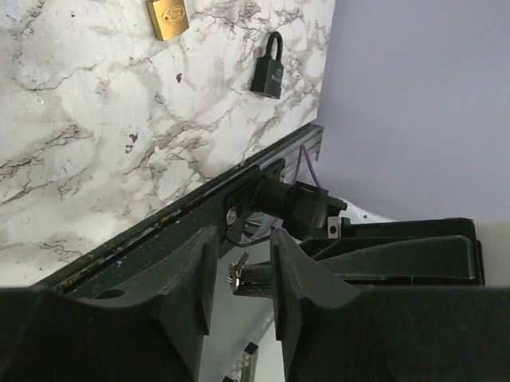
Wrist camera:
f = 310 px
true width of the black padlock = 4.1 centimetres.
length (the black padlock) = 9.3 centimetres.
